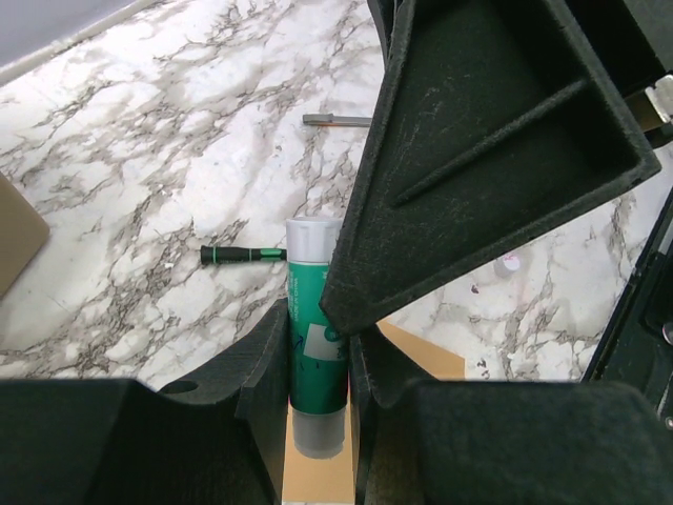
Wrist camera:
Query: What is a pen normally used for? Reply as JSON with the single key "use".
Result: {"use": "writing or drawing"}
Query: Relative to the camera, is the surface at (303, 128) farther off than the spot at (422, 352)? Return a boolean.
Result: true
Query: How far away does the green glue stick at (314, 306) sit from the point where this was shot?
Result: around 12.0 cm
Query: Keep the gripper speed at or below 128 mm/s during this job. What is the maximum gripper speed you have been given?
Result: 128 mm/s
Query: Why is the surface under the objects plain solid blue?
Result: It isn't plain blue; it is white with a grey-brown marbled pattern.
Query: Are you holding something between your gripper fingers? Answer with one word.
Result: Yes
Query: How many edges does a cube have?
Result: A cube has 12 edges.
